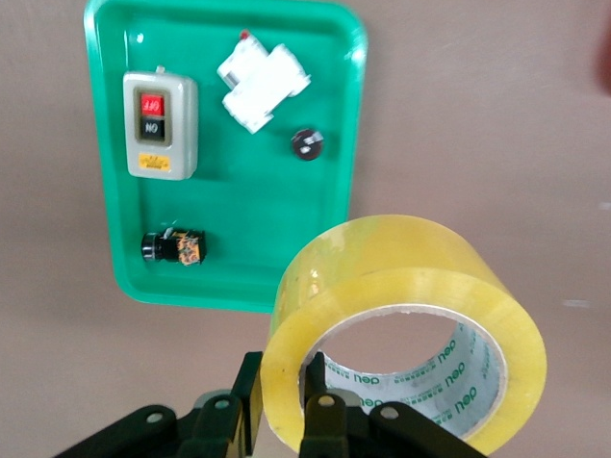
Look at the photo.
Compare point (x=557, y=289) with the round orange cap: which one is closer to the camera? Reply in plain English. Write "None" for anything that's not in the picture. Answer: None
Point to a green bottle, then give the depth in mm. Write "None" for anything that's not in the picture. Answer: None
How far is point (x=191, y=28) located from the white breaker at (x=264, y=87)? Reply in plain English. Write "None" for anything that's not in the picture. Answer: Approximately 99 millimetres.
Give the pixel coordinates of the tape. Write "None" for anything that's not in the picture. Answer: (x=410, y=276)
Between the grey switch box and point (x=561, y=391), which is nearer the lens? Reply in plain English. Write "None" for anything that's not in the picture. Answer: The grey switch box is closer to the camera.
